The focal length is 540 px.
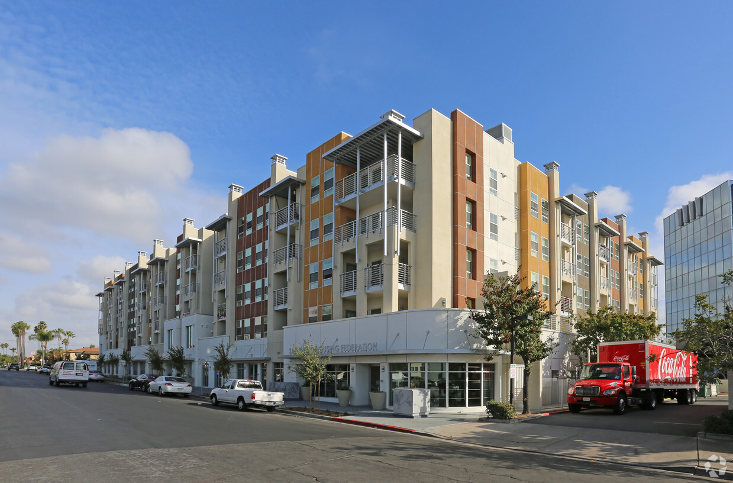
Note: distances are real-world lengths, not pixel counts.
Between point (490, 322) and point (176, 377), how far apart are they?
2548 cm

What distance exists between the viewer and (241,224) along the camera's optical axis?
5006cm

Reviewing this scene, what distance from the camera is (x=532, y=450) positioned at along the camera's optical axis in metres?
16.6

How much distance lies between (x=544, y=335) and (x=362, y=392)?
11106 millimetres

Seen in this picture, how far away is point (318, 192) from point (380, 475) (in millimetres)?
28632

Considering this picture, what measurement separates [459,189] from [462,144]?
2912mm

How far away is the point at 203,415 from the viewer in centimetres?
2414

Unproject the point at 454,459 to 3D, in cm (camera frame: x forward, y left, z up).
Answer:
(1399, -225, -561)

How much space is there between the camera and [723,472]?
1308 cm

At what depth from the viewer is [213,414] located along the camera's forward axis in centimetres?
2508

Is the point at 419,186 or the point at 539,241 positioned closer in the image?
the point at 419,186

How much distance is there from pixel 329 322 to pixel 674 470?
866 inches

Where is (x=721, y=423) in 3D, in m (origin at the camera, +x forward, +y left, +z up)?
(16.88, -11.01, -5.64)

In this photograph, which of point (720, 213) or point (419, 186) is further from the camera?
point (720, 213)

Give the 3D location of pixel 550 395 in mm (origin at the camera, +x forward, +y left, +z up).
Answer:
(31078, -10511, -8771)

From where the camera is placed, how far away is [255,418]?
77.8 feet

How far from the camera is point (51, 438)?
52.2 feet

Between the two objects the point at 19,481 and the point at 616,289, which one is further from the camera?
the point at 616,289

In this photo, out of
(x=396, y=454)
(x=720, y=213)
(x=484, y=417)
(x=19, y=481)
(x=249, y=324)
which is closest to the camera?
(x=19, y=481)

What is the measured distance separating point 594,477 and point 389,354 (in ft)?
55.7

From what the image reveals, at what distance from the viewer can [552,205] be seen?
4178cm

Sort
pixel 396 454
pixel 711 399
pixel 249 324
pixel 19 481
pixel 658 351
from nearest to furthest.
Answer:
pixel 19 481, pixel 396 454, pixel 658 351, pixel 711 399, pixel 249 324

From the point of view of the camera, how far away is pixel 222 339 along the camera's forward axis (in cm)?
4912
